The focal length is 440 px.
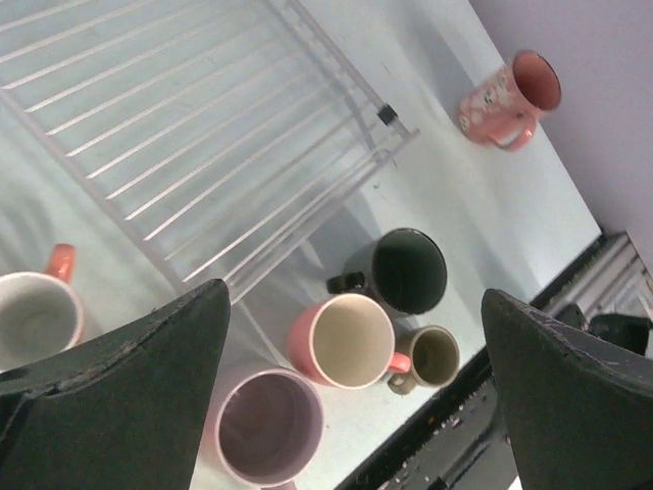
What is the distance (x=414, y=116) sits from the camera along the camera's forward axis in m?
0.610

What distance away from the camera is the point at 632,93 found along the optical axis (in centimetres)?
62.7

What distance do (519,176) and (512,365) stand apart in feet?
2.043

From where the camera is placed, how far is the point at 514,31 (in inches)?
28.45

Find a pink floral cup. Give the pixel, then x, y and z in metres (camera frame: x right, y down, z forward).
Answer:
(509, 97), at (0.236, -0.190, 0.547)

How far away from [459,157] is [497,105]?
0.088 metres

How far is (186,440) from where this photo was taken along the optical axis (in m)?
0.118

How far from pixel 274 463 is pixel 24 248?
0.283m

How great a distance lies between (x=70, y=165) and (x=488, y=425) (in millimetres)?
540

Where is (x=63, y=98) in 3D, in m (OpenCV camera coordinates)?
(-0.251, -0.141, 0.438)

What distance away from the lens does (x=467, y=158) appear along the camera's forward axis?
0.631 m

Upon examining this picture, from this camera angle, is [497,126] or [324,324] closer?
[324,324]

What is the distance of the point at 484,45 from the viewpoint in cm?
70.8

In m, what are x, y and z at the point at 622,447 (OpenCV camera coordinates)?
(0.048, 0.033, 0.067)

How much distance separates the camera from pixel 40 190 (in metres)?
0.411

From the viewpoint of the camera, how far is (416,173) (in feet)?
1.926

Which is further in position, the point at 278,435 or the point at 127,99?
the point at 127,99

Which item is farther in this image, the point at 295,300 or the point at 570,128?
the point at 570,128
